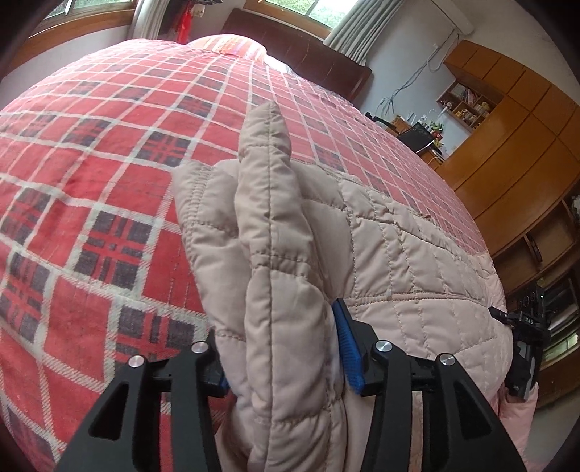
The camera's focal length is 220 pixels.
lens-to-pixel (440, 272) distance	189 millimetres
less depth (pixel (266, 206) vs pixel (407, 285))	pixel (266, 206)
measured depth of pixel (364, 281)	151 millimetres
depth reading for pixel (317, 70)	2037 millimetres
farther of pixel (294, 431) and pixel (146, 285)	pixel (146, 285)
